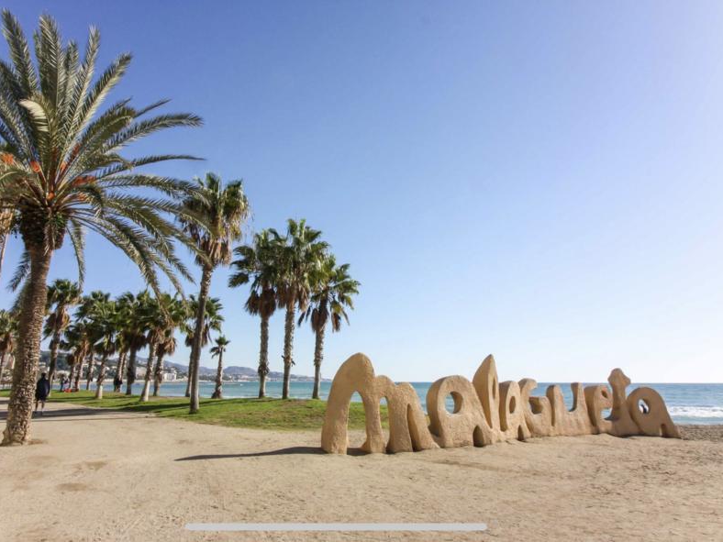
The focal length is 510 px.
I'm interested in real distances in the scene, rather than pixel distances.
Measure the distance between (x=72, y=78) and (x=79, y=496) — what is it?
8.96m

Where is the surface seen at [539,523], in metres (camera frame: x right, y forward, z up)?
(2.16, 6.38, -3.08)

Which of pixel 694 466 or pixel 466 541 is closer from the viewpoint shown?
pixel 466 541

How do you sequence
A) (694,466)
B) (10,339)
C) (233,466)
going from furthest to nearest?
(10,339) > (694,466) > (233,466)

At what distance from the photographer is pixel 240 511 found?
645 cm

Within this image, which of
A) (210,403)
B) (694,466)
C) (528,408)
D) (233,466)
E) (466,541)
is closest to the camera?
(466,541)

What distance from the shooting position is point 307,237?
97.8 feet

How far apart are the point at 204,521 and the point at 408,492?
3.11 m

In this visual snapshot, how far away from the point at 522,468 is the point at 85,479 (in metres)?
7.91

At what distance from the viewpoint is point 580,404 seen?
55.2 ft

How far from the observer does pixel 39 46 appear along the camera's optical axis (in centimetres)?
1070

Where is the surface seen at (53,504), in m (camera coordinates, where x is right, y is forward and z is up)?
(-3.98, 6.43, -3.02)

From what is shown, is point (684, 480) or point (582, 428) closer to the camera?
point (684, 480)

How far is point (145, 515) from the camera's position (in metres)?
6.09

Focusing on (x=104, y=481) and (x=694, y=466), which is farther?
(x=694, y=466)

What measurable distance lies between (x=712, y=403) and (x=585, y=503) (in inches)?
2788

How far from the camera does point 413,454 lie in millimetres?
11220

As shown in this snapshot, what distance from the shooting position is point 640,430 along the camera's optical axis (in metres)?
17.7

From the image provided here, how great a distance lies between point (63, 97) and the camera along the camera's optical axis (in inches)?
435

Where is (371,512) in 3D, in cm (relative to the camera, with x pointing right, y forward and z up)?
(12, 658, -309)

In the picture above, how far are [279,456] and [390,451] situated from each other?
2.53 metres

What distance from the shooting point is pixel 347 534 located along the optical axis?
5.77 m

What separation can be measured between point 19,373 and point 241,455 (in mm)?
5373
